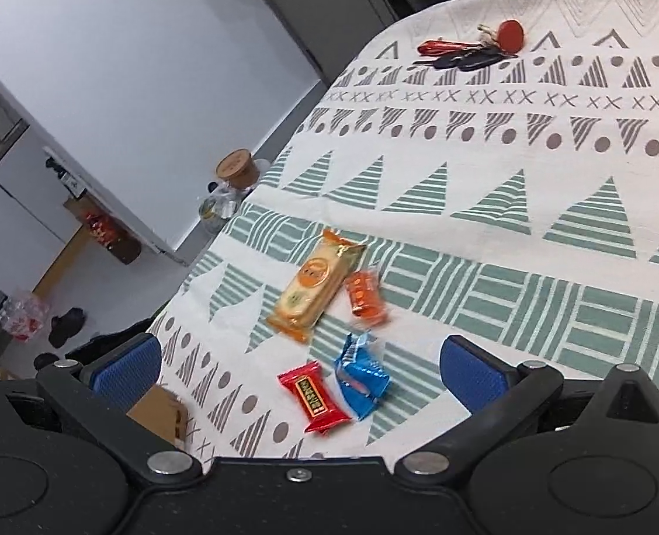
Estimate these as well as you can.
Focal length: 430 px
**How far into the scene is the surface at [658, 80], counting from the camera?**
0.27m.

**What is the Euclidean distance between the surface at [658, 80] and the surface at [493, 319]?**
0.26m.

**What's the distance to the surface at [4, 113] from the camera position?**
2.04m.

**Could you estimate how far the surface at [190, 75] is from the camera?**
1.29m.

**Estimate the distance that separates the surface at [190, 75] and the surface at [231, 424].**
1.27m.

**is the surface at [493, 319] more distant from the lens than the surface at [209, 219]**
Nope.

